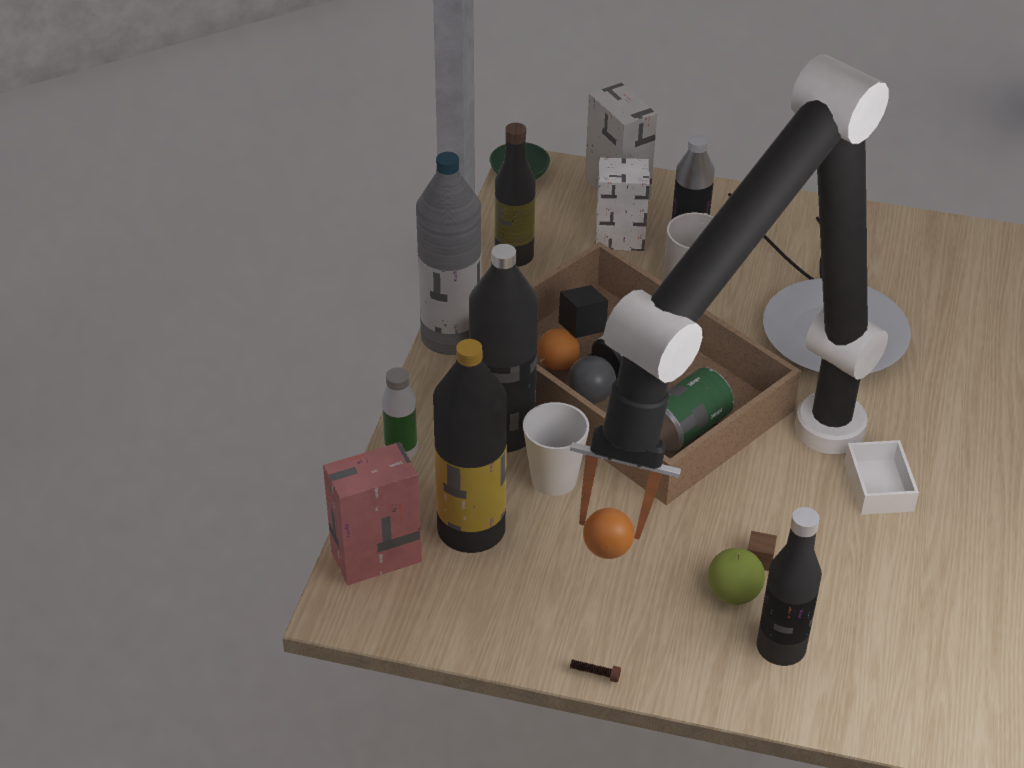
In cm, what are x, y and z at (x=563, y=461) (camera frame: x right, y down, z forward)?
(6.6, 9.9, 216.8)

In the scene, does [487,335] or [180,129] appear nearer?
[487,335]

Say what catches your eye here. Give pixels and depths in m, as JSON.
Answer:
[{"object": "cube", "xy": [583, 311], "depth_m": 2.342}]

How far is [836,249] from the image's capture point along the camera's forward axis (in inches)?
79.32

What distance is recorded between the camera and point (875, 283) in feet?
8.346

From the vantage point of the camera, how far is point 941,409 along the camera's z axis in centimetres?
234.8

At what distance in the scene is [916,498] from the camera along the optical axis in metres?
2.192

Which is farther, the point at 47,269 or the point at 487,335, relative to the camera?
the point at 47,269

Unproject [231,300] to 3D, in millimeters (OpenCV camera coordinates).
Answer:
(-629, -187, 3811)

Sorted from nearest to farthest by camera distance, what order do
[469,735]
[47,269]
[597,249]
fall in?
[597,249] → [469,735] → [47,269]

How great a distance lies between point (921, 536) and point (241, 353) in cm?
189.0

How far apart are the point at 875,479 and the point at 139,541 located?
160.2cm

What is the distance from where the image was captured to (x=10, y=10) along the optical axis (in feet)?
14.022

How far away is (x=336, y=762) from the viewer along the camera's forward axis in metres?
2.927

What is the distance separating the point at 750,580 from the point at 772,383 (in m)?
0.378

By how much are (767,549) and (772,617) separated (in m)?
0.153

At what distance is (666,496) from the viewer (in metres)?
2.202

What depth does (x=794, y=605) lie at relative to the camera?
1948mm
